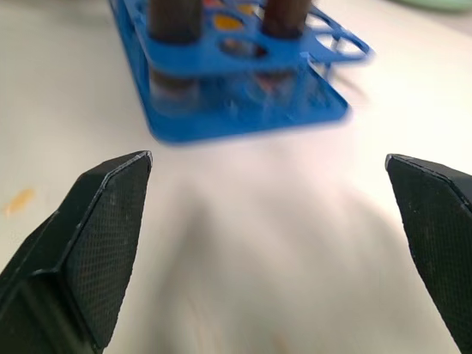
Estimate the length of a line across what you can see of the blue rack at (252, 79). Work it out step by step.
Real span: about 17.2 cm
Edge pixels: (118, 30), (345, 113)
Span in pixels = sqrt((345 - 118)^2 + (113 - 30)^2) = 242 px
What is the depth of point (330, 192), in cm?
16.2
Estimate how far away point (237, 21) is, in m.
0.207
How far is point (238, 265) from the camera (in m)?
0.129
